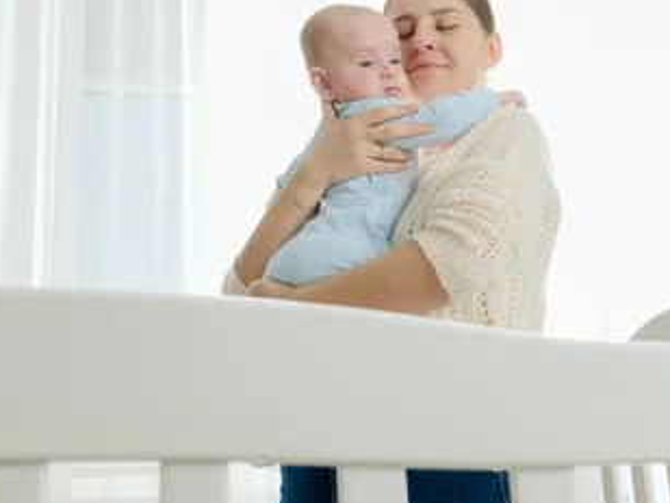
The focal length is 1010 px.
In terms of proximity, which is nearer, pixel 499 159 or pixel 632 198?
pixel 499 159

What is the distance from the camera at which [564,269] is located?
6.24ft

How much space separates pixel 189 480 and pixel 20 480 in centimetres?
7

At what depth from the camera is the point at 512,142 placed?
0.88m

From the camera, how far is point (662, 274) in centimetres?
195

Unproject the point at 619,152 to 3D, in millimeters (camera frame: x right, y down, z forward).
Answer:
(567, -197, 2005)

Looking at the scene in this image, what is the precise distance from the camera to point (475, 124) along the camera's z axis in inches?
36.4

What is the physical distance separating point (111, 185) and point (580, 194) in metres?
0.89

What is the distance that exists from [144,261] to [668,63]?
116 centimetres

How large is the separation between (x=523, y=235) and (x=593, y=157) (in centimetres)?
123

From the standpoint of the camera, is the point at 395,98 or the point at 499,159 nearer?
the point at 499,159

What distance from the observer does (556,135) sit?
6.52 feet

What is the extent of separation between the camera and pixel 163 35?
187cm

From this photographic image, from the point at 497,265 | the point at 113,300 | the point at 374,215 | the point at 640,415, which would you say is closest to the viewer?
the point at 113,300

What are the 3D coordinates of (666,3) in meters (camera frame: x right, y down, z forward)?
(0.71, -0.53, 2.14)

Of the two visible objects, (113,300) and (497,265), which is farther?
(497,265)

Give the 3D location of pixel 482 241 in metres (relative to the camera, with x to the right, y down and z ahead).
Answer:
(0.11, -0.01, 0.77)

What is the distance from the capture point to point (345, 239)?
89 centimetres

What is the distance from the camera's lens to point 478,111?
3.06ft

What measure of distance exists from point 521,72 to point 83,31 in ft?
2.79

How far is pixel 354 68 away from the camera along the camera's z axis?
1.00 m

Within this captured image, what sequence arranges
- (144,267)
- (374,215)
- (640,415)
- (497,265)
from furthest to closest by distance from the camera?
(144,267) > (374,215) > (497,265) > (640,415)

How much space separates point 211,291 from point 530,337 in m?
1.30
